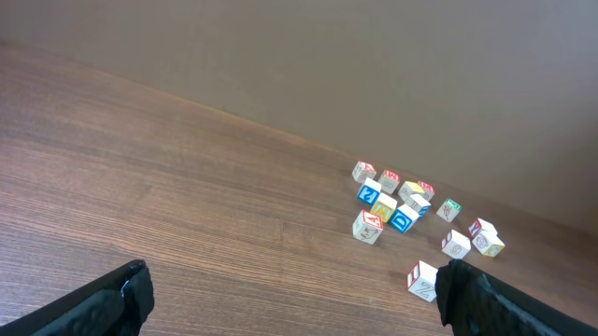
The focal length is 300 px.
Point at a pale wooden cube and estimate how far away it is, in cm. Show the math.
Position in the image: (368, 228)
Edge pixels: (354, 221), (381, 232)
Span in pixels = sqrt((381 - 354)^2 + (232 - 221)^2) = 29 px
Actual span ≈ 3.9 cm
Depth = focal length * actual span / span in pixels = 300 * 3.9 / 29 = 40.3 cm
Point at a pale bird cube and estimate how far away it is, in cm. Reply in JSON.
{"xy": [449, 210], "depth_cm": 56.6}
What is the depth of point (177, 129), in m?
0.48
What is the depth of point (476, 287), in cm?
7.8
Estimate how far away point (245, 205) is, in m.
0.39
